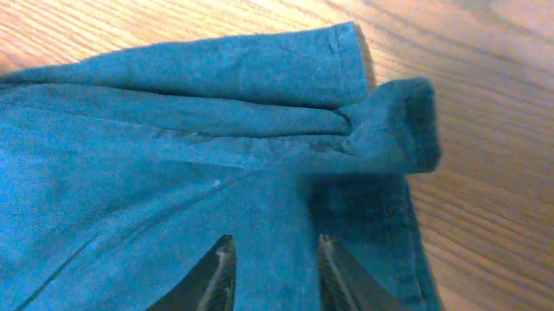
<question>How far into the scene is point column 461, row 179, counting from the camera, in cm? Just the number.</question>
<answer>16.3</answer>
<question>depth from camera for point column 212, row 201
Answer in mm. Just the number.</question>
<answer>173</answer>
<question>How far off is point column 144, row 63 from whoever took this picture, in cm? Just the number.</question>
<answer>19.6</answer>
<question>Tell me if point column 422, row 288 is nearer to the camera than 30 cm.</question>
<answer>yes</answer>
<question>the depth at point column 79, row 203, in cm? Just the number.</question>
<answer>18.1</answer>
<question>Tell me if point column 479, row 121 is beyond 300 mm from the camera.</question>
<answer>no</answer>
